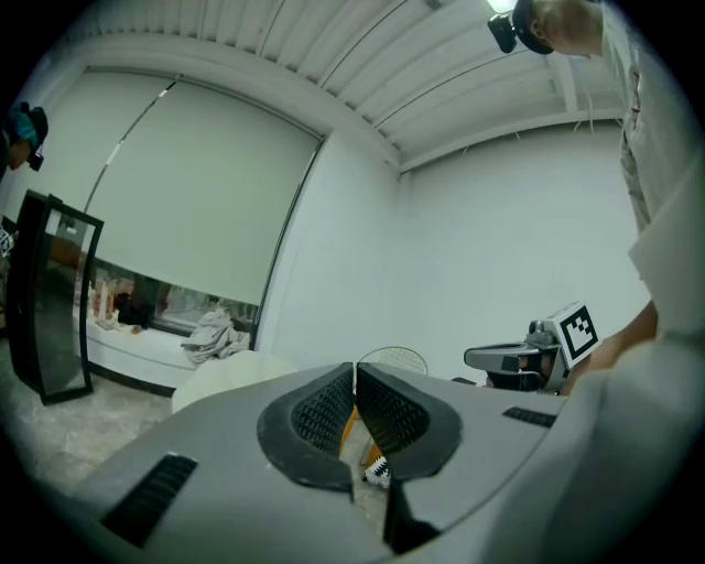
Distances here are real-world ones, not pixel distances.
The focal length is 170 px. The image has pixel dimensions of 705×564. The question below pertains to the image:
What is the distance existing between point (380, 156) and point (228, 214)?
1711mm

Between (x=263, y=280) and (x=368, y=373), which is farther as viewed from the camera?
(x=263, y=280)

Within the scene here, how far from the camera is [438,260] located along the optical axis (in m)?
1.34

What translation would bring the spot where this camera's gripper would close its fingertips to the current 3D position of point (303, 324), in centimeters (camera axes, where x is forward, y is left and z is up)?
(114.8, 39.8, -29.1)

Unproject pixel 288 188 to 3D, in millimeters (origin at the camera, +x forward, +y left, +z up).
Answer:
(1291, 567, 809)

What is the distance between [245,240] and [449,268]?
164.5 centimetres

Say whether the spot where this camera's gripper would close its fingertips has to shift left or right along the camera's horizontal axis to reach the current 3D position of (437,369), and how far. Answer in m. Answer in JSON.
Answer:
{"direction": "right", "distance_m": 0.643}

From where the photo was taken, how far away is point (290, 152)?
4.131ft

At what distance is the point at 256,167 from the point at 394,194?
151.1 cm

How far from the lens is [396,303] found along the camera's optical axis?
1563 millimetres

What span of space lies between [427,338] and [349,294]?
77.3 centimetres

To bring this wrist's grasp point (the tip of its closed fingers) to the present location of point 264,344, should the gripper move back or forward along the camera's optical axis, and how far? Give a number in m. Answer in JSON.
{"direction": "forward", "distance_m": 0.967}

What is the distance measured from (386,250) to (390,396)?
69.84 inches

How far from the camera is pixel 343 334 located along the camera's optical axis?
1.48 meters

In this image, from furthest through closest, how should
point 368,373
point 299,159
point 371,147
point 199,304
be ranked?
point 371,147 → point 299,159 → point 199,304 → point 368,373

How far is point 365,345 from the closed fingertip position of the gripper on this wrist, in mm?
1660

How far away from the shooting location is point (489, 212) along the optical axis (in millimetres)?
1063

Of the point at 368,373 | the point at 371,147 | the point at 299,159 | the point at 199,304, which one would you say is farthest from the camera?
the point at 371,147

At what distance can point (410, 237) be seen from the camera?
1621 millimetres

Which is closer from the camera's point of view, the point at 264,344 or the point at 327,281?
the point at 264,344

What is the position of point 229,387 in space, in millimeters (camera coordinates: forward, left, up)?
(731, 713, -618)

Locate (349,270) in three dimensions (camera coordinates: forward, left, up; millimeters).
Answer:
(1496, 28, 96)

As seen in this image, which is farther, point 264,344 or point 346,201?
point 346,201

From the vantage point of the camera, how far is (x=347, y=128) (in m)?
1.35

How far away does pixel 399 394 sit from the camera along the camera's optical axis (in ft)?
0.22

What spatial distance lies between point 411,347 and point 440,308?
0.41 meters

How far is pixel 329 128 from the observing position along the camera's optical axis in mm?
1314
